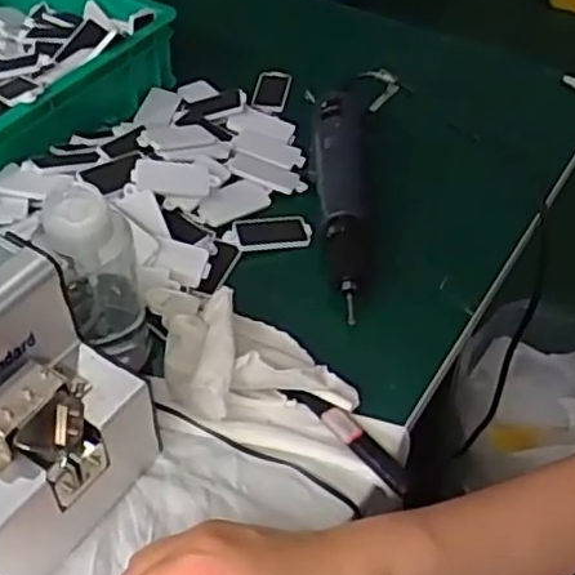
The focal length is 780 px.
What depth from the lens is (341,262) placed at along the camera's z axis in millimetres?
582

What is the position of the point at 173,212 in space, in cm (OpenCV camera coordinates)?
(-9.2, -6.1, 63.2)

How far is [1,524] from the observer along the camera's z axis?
391mm

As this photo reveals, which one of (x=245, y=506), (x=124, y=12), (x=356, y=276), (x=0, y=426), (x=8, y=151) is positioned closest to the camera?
(x=0, y=426)

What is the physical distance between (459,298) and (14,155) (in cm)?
37.9

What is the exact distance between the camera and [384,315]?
57.3cm

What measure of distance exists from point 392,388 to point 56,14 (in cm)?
52.1

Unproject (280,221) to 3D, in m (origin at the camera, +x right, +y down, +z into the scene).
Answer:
(-0.006, -0.055, 0.648)

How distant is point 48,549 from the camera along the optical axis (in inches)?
17.75

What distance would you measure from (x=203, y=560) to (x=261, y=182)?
362 mm

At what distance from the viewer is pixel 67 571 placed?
1.474ft

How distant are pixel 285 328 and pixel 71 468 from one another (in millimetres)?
184

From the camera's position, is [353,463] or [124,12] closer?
[353,463]

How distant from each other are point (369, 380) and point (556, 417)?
1.626ft

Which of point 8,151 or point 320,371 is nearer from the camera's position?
point 320,371

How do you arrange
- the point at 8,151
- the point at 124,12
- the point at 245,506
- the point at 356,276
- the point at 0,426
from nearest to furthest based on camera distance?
the point at 0,426 → the point at 245,506 → the point at 356,276 → the point at 8,151 → the point at 124,12

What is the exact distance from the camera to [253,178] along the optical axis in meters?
0.671

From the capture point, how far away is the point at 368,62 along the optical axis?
2.841ft

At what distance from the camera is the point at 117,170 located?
0.628 meters

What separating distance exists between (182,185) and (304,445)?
0.248 metres

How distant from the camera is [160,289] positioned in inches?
21.79

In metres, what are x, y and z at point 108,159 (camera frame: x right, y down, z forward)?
(-0.146, -0.105, 0.638)

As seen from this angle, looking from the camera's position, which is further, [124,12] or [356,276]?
[124,12]
